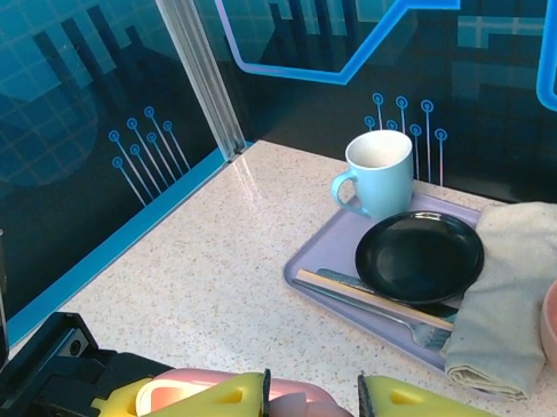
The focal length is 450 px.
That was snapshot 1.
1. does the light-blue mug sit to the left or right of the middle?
right
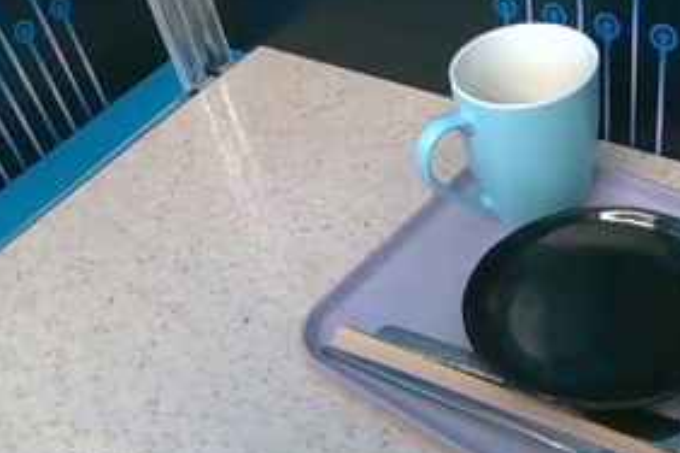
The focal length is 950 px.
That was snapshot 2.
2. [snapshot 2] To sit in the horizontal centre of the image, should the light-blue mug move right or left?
left
